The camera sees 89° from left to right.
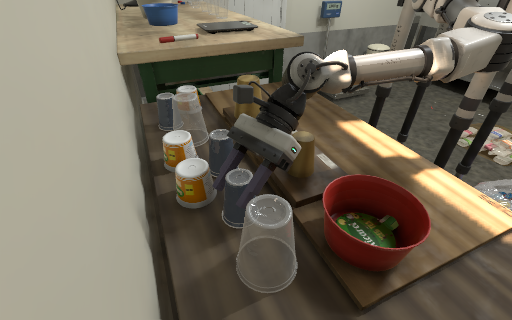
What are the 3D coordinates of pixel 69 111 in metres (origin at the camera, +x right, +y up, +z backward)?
(-0.136, 0.035, -0.189)

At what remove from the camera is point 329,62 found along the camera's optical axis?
0.39 meters

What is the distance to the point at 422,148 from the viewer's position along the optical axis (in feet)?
6.54

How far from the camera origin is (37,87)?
144 mm

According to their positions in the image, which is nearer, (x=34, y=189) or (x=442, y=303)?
(x=34, y=189)

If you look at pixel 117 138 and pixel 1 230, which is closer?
pixel 1 230

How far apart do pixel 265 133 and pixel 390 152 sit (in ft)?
1.21

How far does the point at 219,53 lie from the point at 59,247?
2.846 ft

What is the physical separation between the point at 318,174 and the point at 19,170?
466mm

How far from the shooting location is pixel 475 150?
3.564 feet

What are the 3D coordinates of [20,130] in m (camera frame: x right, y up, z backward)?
(-0.103, 0.013, -0.114)

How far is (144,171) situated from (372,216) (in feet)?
1.88

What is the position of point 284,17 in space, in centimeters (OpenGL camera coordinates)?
(29.2, 145.8, -266.3)

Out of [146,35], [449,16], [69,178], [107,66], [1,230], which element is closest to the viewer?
[1,230]

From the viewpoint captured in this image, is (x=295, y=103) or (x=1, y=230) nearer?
(x=1, y=230)

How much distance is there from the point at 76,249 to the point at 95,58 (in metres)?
0.33

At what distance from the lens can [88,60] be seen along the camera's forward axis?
313mm

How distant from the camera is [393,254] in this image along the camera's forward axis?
33.2 cm

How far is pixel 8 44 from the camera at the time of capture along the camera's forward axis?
0.12 metres

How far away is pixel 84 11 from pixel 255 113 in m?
0.41

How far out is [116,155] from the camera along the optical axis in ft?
1.11

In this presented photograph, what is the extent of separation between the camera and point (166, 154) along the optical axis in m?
0.56

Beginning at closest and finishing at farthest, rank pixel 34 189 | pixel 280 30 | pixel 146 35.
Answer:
pixel 34 189, pixel 146 35, pixel 280 30
